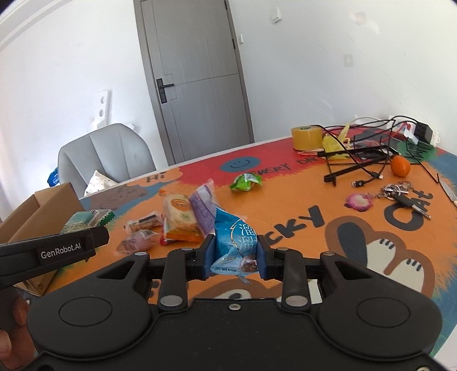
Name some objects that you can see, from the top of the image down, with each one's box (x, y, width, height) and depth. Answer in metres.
- gray door: [141, 0, 109, 163], 1.545 m
- gray chair: [58, 124, 98, 74], 0.881 m
- yellow tape roll: [292, 126, 30, 25], 0.478 m
- orange fruit: [390, 156, 21, 21], 0.300 m
- green candy wrapper: [230, 173, 32, 18], 0.353 m
- purple snack packet: [189, 179, 29, 57], 0.291 m
- orange snack packet: [160, 191, 43, 51], 0.260 m
- pink keychain pendant: [344, 193, 29, 19], 0.272 m

